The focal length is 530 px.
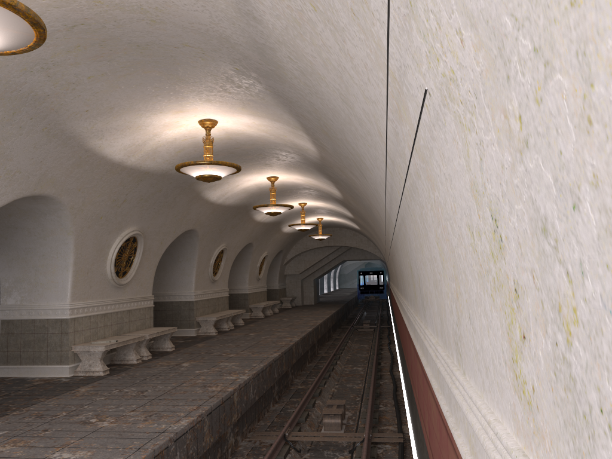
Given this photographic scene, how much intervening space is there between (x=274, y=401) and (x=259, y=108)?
6409mm

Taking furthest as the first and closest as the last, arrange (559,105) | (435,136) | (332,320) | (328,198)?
(332,320), (328,198), (435,136), (559,105)

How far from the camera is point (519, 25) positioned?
2.01ft

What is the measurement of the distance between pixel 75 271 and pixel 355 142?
6455 mm

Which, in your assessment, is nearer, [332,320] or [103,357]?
[103,357]

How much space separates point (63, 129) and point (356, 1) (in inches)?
243

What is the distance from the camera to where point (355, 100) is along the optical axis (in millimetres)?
3120

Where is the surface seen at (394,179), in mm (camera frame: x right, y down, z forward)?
(540, -305, 3244)

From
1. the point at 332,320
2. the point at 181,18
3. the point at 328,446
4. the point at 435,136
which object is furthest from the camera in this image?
the point at 332,320

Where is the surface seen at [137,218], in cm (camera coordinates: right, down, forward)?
(-336, -22, 1056)

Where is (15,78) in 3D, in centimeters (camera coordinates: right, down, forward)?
(-306, -159, 558)

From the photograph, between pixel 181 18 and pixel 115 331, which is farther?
pixel 115 331

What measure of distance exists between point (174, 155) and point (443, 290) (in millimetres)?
8145

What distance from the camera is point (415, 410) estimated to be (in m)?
7.46

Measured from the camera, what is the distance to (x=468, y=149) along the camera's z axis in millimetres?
1039

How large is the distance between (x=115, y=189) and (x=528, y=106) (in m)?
9.25

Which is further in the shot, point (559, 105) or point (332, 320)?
point (332, 320)

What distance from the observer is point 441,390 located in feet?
8.05

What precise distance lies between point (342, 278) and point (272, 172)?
174 ft

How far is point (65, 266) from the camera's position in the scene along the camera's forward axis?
356 inches

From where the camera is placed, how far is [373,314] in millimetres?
35881

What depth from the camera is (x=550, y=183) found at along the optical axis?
62cm

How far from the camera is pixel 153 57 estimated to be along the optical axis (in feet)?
19.0
